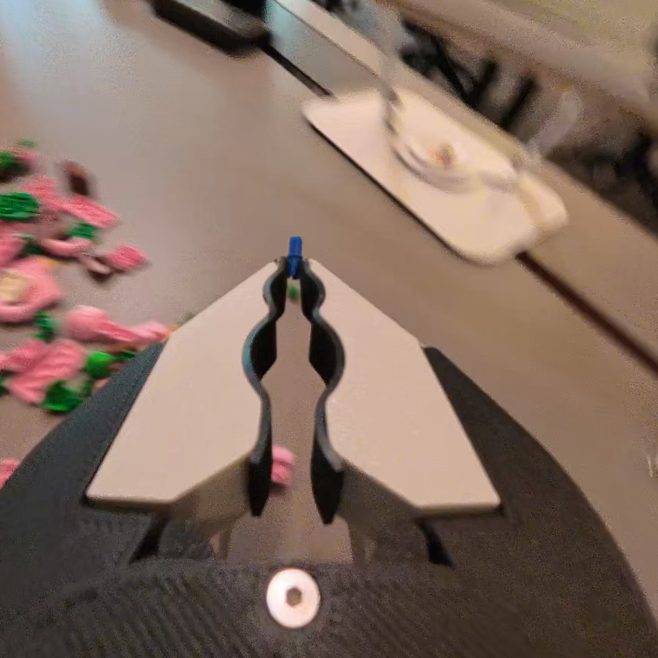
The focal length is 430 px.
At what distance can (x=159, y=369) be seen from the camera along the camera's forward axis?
0.086 meters

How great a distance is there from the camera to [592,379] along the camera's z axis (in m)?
0.295

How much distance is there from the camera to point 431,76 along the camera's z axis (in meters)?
2.288

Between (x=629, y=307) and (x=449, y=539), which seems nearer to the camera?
(x=449, y=539)

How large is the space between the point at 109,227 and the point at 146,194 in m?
0.040

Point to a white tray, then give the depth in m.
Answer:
[465,198], 0.378 m

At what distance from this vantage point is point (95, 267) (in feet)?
0.734

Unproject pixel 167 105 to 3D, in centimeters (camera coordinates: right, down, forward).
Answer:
(-14.0, -19.4, 34.8)

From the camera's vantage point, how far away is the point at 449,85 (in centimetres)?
232.8

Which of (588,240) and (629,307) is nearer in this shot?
(629,307)

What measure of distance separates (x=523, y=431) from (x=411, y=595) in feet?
0.125

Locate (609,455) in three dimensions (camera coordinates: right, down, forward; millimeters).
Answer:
(157, 70, 263)

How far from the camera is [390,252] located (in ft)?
1.032

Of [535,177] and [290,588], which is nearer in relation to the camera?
[290,588]

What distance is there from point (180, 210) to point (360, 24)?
2.875 m

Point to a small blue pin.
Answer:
(295, 250)

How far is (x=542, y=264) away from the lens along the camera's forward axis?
35.7 centimetres

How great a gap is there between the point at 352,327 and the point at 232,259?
0.185m

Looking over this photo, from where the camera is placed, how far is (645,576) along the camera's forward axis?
0.226 metres
